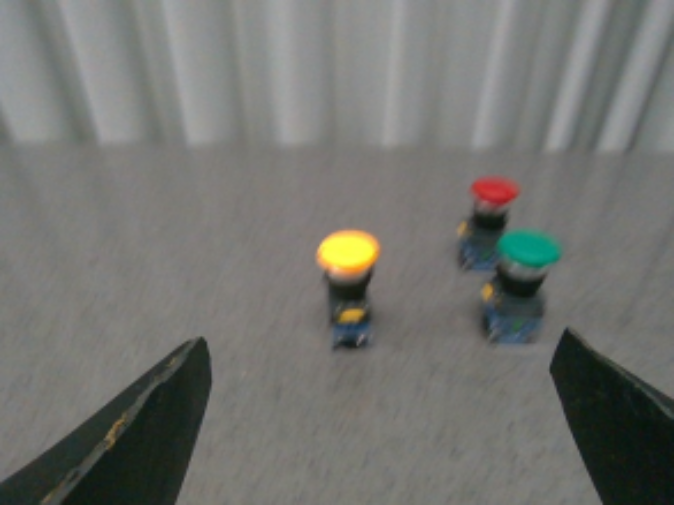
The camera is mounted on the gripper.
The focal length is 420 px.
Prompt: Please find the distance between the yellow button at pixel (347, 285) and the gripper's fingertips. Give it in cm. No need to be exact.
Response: 16

